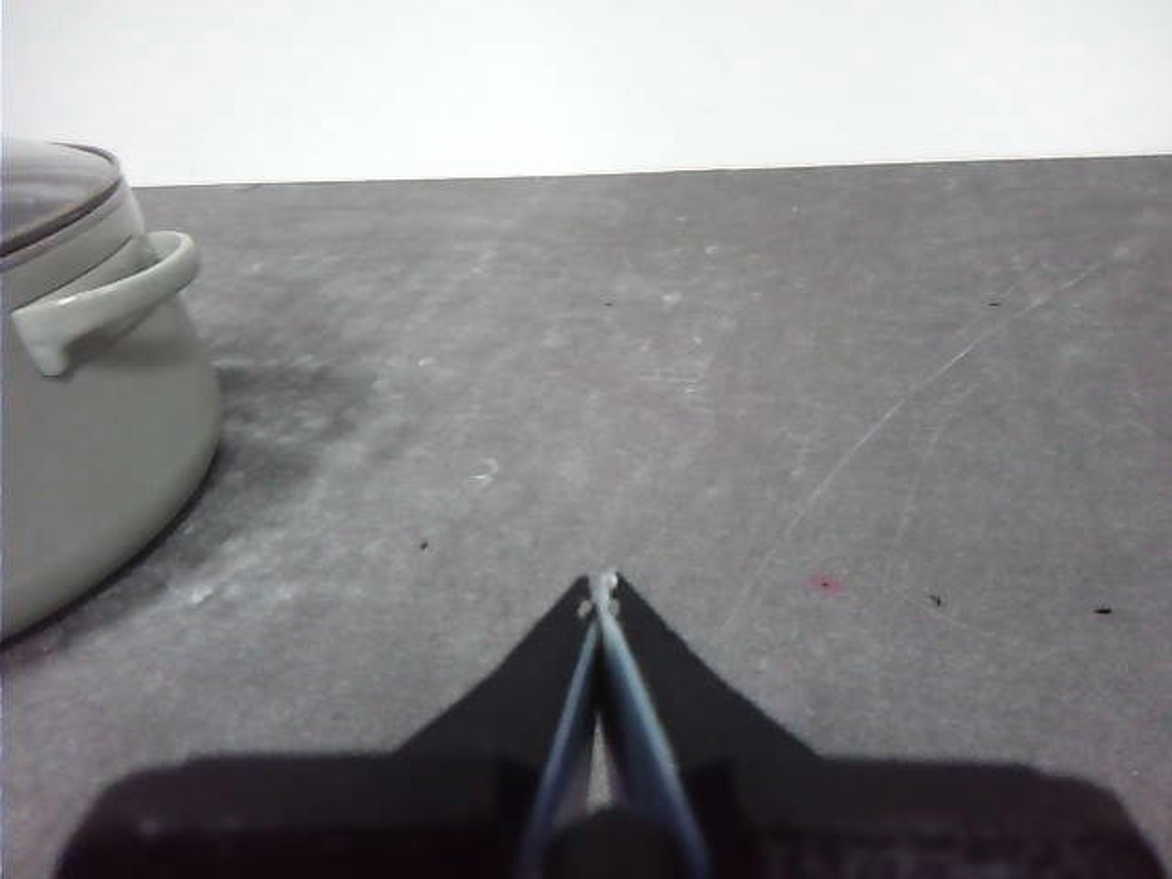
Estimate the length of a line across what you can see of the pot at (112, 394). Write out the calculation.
Physical span ≈ 17.8 cm
Edge pixels: (109, 154), (109, 572)
Apparent span = 572 - 154 = 418 px
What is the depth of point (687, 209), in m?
0.67
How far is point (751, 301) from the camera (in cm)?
51.4
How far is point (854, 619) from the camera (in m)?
0.29
